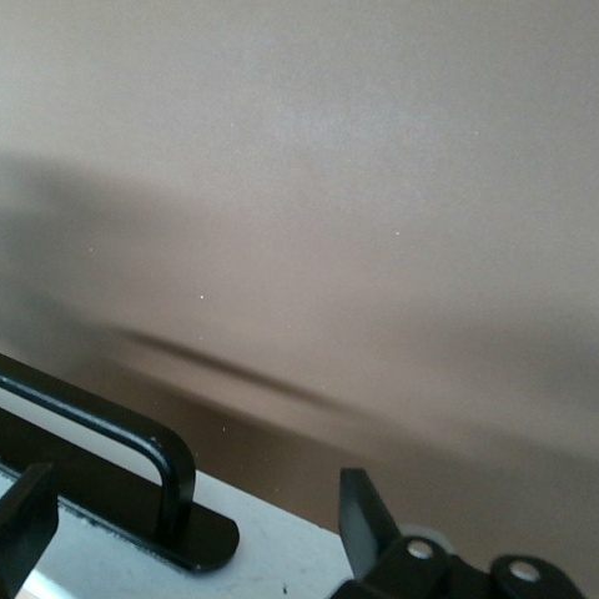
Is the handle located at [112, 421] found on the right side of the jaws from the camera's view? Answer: No
